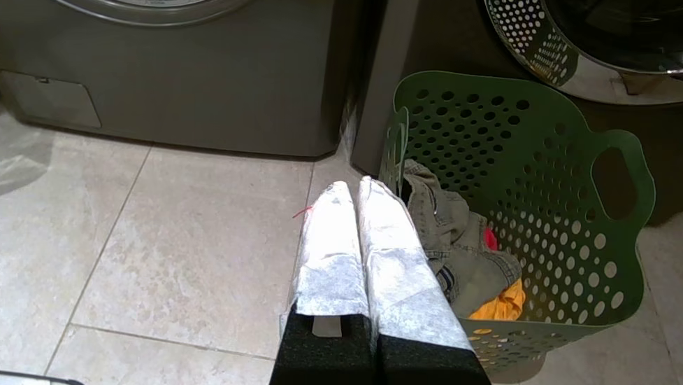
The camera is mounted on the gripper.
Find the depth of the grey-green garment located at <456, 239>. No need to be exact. about 30 inches
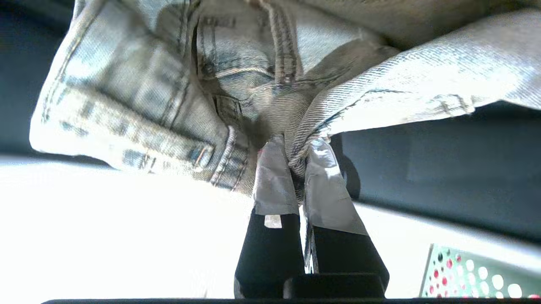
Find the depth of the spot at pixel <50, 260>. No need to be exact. about 22 inches
